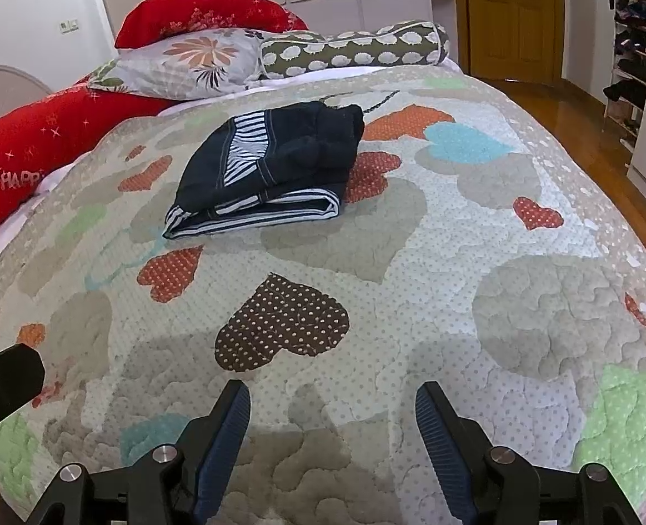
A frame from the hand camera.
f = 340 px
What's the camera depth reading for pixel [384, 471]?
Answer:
12.4 cm
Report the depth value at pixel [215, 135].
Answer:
32.7 cm
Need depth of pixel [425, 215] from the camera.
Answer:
24.5 cm
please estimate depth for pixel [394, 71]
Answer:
57.2 cm
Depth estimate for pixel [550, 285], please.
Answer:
18.0 cm
